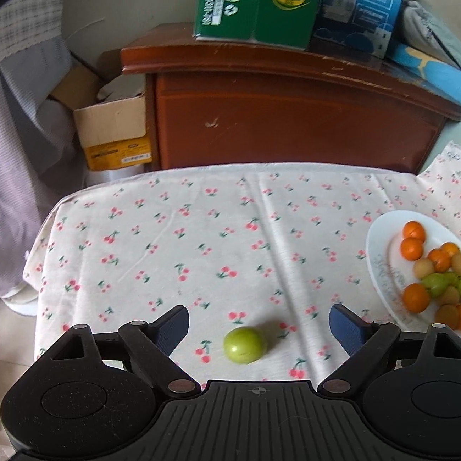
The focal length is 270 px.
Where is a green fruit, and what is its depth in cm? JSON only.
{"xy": [245, 344], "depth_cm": 18.1}
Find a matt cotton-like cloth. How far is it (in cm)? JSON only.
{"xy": [224, 226], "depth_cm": 27.7}
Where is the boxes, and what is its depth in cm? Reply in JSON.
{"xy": [259, 18], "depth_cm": 18.0}
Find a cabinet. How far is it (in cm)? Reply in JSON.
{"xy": [288, 117], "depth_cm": 29.1}
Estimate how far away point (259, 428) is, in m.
0.045
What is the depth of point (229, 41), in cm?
19.8
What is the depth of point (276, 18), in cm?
18.2
